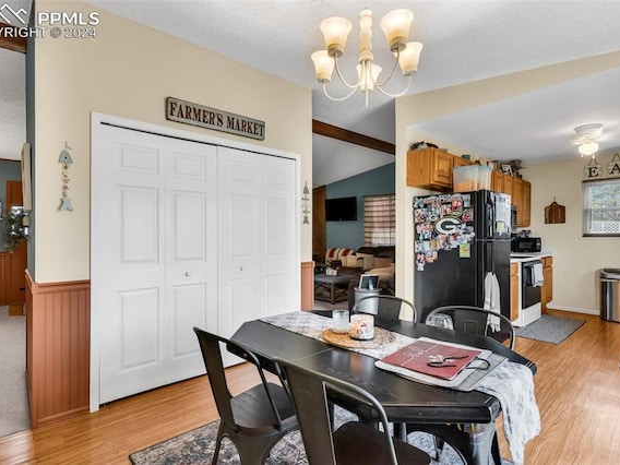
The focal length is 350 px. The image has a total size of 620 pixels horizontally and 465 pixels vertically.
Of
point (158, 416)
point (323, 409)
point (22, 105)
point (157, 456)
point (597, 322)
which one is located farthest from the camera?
point (597, 322)

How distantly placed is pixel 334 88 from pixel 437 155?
1.31 meters

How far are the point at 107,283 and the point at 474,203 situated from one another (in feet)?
11.1

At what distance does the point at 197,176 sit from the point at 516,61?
282cm

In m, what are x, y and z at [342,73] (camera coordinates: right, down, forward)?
(0.29, -1.43, 3.19)

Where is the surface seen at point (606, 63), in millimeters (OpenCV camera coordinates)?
(2241, -1275, 2655)

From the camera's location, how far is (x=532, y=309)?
480 cm

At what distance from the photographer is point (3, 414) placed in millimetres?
2418

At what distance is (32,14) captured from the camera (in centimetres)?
241

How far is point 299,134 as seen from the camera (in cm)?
373

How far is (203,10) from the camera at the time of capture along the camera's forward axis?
2.37 metres

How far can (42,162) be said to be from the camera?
7.48ft

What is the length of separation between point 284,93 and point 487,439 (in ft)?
10.7

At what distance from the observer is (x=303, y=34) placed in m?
2.59

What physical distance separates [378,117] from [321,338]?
11.4ft

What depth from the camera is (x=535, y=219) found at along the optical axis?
5.86 meters

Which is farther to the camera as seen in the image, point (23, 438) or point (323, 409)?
point (23, 438)

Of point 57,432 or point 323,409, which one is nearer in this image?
point 323,409

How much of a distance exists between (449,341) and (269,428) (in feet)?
2.99

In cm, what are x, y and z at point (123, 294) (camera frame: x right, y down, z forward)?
(-135, 45, 258)

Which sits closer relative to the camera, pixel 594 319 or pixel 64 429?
pixel 64 429

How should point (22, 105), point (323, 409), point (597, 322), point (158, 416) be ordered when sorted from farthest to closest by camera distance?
point (597, 322), point (22, 105), point (158, 416), point (323, 409)

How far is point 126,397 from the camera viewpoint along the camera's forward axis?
2610 millimetres
